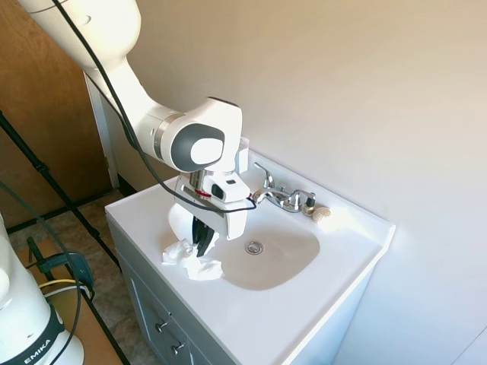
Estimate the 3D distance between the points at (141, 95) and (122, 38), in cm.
18.0
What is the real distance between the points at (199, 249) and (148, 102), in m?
0.330
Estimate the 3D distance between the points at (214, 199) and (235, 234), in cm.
7.9
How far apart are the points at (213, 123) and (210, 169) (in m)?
0.097
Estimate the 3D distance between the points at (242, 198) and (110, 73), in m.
0.303
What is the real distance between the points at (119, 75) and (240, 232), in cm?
34.6
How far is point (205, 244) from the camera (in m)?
0.652
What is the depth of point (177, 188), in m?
0.677
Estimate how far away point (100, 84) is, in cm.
44.5
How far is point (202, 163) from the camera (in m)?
0.497
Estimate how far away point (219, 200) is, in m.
0.564
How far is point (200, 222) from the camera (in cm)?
64.8
